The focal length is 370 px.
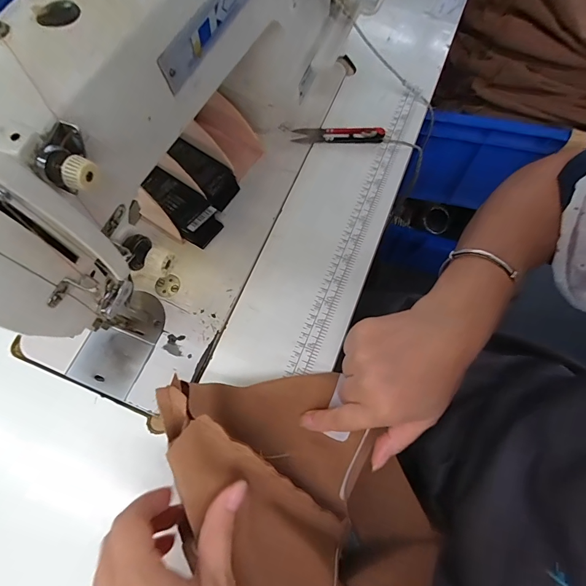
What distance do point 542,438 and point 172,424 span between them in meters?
0.284

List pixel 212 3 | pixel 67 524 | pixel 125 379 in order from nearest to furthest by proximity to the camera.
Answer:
pixel 212 3
pixel 125 379
pixel 67 524

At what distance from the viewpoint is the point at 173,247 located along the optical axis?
0.395 metres

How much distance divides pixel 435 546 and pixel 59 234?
16.03 inches

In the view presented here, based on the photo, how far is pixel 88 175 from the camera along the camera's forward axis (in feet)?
0.565

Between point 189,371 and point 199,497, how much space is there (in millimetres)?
122

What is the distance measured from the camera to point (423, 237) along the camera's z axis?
829mm

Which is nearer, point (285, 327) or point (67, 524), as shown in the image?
point (285, 327)

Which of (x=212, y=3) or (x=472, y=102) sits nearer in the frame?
(x=212, y=3)

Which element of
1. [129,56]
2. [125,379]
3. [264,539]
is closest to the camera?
[129,56]

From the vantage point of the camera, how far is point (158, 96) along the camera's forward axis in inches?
8.88

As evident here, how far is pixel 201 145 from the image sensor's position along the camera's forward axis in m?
0.400

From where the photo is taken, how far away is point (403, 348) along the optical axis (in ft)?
0.892

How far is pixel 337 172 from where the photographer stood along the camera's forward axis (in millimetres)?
418

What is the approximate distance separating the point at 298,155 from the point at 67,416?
468mm

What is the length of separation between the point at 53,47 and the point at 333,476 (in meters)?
0.350

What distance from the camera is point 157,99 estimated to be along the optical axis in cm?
22.6

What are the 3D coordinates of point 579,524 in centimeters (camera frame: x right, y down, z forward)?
(17.5, 14.1, 22.7)

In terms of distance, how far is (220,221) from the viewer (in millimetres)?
405

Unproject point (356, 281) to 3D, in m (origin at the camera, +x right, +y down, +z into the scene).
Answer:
(0.064, -0.011, 0.376)

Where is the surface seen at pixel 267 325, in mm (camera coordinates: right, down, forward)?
(-25, 31, 361)

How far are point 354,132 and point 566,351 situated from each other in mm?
403

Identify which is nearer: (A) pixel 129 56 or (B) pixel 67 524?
(A) pixel 129 56
